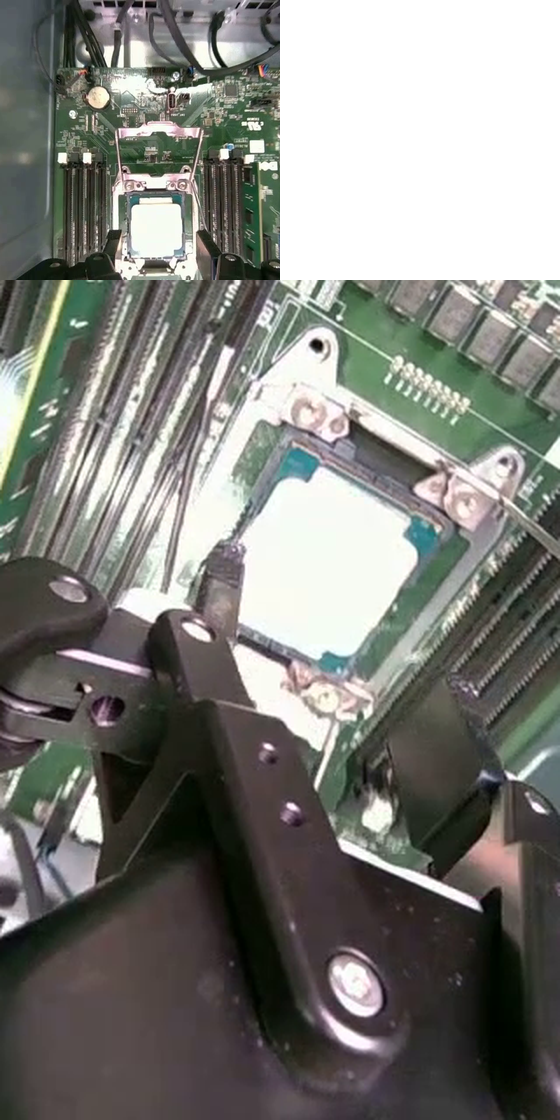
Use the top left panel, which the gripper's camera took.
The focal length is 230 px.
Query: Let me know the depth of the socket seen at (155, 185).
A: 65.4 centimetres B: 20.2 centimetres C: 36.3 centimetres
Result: B
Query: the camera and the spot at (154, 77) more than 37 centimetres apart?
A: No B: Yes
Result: A
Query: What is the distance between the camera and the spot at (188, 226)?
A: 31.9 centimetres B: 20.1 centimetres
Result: B
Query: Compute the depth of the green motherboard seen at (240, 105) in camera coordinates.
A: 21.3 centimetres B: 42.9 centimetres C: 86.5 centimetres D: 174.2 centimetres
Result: A
